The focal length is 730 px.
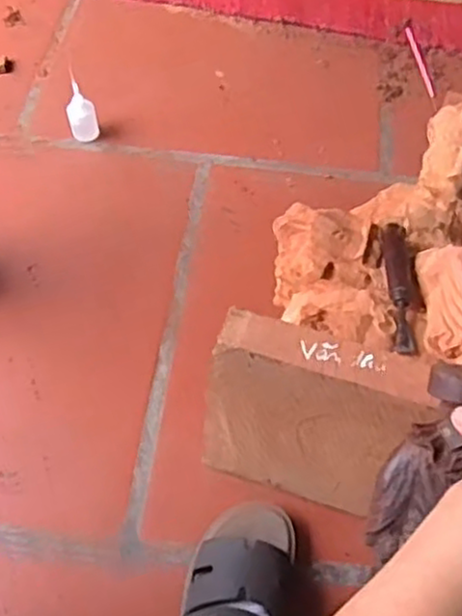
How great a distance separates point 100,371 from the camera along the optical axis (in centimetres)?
82.5

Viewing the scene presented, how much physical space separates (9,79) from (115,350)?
19.28 inches

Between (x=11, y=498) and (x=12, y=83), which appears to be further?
(x=12, y=83)

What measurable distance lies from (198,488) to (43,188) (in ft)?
1.50

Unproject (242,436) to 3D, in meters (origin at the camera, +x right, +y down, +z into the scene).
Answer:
(0.011, 0.117, 0.678)

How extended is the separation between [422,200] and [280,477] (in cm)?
33.8

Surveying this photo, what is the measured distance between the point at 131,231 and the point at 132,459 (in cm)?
29.9

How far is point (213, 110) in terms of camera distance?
40.77 inches

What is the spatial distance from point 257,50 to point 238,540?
74.6 cm

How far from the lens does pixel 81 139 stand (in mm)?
999

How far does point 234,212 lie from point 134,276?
15.7 cm

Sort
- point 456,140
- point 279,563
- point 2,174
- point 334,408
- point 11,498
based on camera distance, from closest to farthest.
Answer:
point 334,408, point 279,563, point 11,498, point 456,140, point 2,174

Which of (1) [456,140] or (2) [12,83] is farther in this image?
(2) [12,83]

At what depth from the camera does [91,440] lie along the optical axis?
2.570ft

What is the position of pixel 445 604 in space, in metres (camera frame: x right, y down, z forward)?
(0.098, 0.135, 0.342)

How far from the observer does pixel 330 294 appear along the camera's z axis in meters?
0.71

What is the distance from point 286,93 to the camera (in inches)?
41.54

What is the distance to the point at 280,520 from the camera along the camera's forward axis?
2.334ft

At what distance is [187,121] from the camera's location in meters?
1.02

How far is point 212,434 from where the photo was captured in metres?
0.70

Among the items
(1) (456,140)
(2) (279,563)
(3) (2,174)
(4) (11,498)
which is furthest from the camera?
(3) (2,174)

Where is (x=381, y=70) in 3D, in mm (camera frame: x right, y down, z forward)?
(232, -365, 1088)

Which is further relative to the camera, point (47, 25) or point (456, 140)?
point (47, 25)
